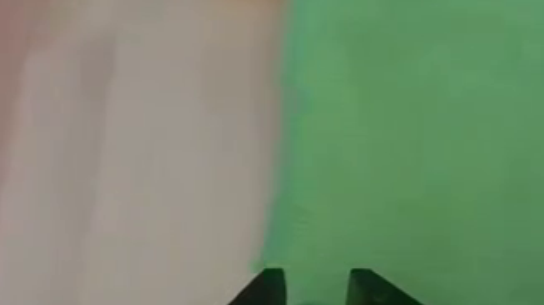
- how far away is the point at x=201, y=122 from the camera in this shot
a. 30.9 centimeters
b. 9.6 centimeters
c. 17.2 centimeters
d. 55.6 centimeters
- c
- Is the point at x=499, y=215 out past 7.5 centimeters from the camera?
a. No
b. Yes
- b
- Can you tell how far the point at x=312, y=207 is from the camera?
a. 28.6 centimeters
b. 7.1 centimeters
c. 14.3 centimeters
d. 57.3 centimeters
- c
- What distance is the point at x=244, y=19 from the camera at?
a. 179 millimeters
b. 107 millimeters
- a
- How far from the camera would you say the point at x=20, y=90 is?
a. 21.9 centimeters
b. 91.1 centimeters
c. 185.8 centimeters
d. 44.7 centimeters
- a
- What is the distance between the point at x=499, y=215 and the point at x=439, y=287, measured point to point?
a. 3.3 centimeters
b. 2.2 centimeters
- b
